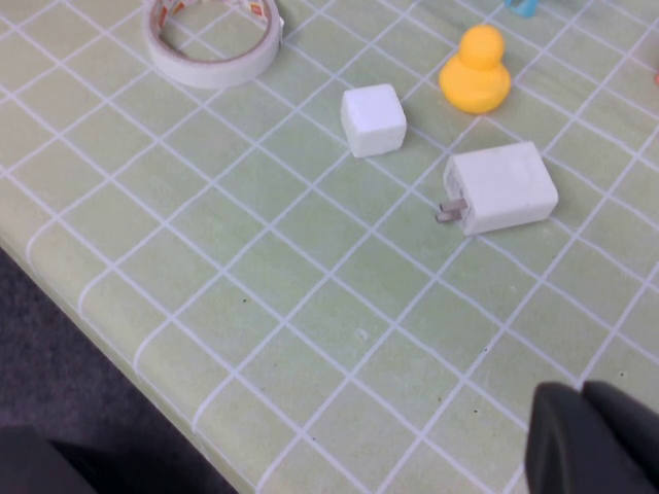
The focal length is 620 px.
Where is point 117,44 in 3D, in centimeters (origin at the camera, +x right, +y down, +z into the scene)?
(-14.4, -14.8, 44.4)

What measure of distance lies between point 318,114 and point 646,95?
0.237 meters

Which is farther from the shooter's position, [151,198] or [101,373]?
[101,373]

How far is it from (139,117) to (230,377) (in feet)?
0.621

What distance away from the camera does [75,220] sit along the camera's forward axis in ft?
1.248

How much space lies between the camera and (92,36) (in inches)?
17.55

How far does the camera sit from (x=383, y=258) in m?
0.378

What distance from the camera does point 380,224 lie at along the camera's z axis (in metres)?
0.389

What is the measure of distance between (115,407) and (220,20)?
78.5cm

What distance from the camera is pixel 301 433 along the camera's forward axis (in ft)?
1.081

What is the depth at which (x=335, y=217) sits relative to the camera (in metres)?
0.390

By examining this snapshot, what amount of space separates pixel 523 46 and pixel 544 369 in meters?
0.249

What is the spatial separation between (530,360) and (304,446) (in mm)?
136

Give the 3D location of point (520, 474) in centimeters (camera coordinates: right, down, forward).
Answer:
(10.3, 11.5, 32.5)

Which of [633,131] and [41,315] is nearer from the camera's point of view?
[633,131]

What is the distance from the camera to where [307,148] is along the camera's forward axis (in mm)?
413

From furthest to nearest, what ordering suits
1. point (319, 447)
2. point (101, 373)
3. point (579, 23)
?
point (101, 373) > point (579, 23) > point (319, 447)

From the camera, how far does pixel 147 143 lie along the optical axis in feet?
1.339

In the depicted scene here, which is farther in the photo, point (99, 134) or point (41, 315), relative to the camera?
point (41, 315)

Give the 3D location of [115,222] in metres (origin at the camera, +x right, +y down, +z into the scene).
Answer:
(-0.125, -0.019, 0.381)

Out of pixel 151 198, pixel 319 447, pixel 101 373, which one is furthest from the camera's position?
pixel 101 373

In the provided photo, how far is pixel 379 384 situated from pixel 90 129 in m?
0.249

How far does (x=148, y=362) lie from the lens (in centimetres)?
34.6
